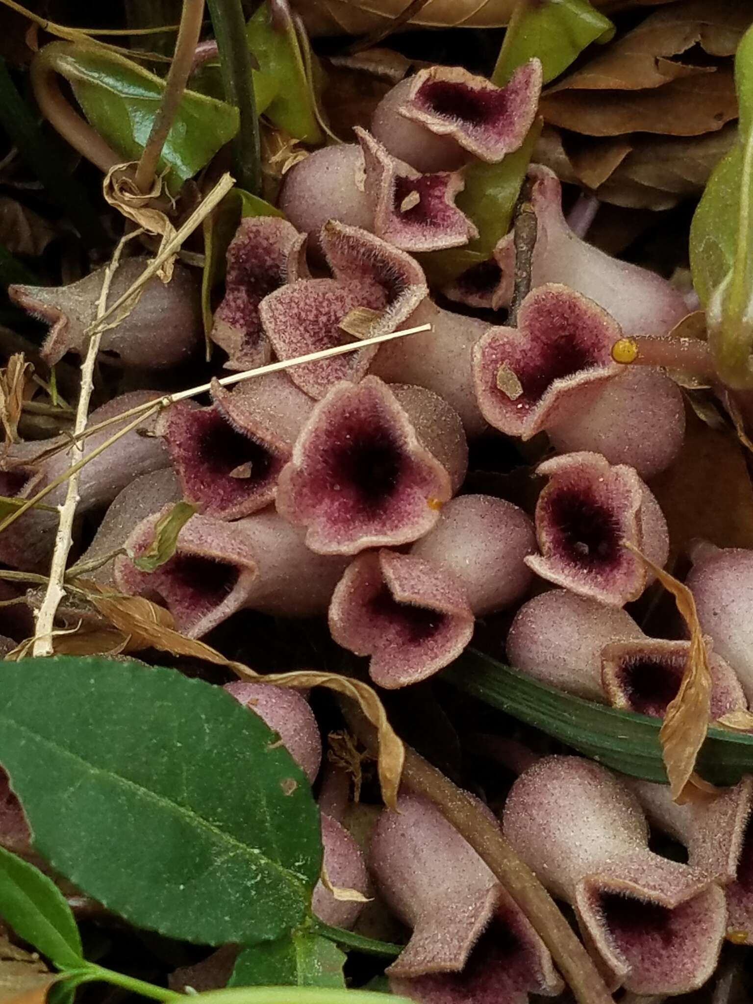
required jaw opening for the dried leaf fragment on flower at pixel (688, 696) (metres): 0.004
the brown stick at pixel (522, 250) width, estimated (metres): 0.002
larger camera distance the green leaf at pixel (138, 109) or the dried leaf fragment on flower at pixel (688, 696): green leaf
